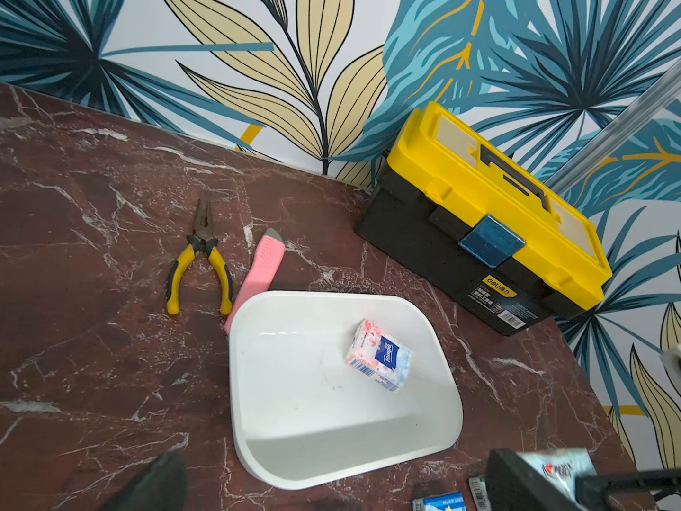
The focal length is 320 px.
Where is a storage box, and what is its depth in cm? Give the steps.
Position in the image: (464, 218)
Edge pixels: (386, 161), (595, 305)
Span in the image = √((595 − 386)² + (305 − 161)²) = 254 px
Actual span ≈ 35.1 cm
Depth = focal length × actual span ÷ span in the image = 320 × 35.1 ÷ 254 = 44.2 cm
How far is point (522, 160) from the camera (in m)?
0.691
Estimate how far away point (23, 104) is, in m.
0.380
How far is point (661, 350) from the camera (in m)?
0.573
